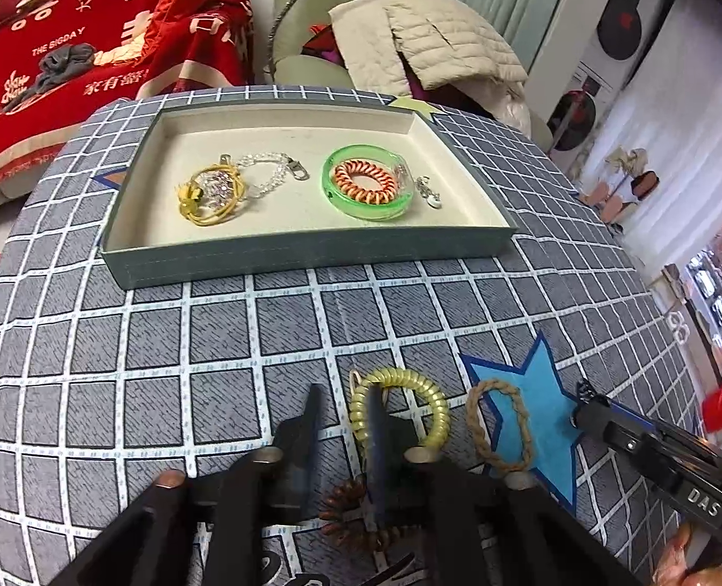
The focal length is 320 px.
Input: Checking: how far is point (563, 127) from point (339, 364) in centimetres? Tell me briefly.
Output: Best guess: 197.7 cm.
Input: Please compare point (407, 215) and point (266, 343) and say which is nearer to the camera. Answer in a sentence.
Output: The closer one is point (266, 343).
Input: What's the depth to point (380, 87) in centimetres? Tell me briefly.
Output: Maybe 60.4 cm.
Input: How far does the camera sit from point (563, 127) in centimetres? Tell me briefly.
Output: Roughly 140.1 cm.
Input: Quick one: depth of point (339, 364) in centimetres? Tell me briefly.
Output: Estimated at 16.9 cm.
Input: Check the photo: how much farther is point (618, 358) than point (492, 510) in centimetres? Tell me briefly.
Output: Around 17.3 cm deeper.
